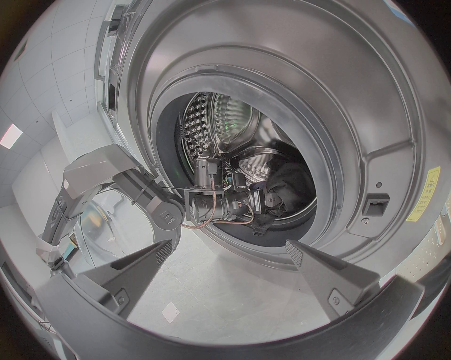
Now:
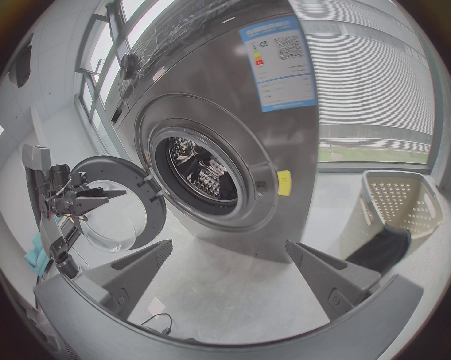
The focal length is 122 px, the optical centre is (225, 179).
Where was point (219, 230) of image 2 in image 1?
[253, 260]
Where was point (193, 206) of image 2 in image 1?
[217, 225]
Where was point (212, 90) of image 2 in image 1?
out of view
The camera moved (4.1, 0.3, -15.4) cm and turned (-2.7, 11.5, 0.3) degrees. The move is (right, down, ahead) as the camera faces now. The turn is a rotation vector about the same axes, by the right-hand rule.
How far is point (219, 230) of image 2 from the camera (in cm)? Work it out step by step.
In image 1: (253, 260)
Lens distortion: too large to triangulate
Estimated depth ≈ 45.7 cm
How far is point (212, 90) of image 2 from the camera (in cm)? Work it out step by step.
In image 1: out of view, so can't triangulate
Estimated depth ≈ 14.9 cm
